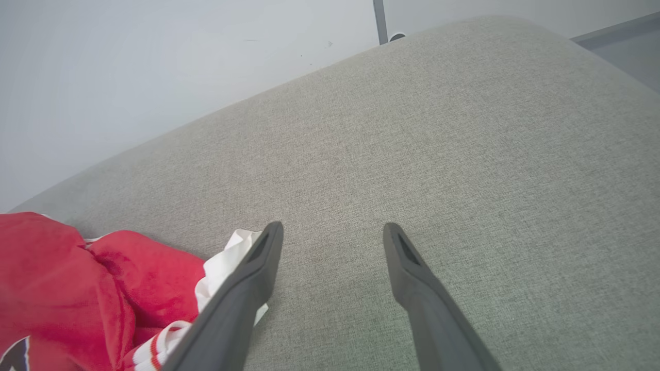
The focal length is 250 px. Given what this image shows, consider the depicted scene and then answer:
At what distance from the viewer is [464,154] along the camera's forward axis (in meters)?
0.211

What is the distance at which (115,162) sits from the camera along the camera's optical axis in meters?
0.403

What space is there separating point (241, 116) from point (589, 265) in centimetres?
37.3

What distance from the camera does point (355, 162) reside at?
236 millimetres

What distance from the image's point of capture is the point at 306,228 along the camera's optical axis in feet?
0.689

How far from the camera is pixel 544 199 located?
0.572 feet

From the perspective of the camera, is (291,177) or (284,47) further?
(284,47)

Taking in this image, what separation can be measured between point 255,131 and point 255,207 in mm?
117

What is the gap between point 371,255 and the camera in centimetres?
18.4

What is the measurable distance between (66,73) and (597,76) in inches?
32.17

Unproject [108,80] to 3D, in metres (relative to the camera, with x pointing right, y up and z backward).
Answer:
(-0.447, 0.212, -0.501)

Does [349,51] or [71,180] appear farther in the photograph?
[349,51]

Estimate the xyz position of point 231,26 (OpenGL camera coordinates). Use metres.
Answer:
(-0.187, 0.301, -0.479)

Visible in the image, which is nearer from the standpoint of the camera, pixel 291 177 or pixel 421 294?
pixel 421 294

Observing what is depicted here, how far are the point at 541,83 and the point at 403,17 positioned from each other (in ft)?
1.481

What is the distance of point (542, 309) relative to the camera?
5.54 inches

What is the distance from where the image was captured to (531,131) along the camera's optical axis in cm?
21.0

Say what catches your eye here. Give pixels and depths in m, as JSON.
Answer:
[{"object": "garment", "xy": [62, 288], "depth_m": 0.197}]
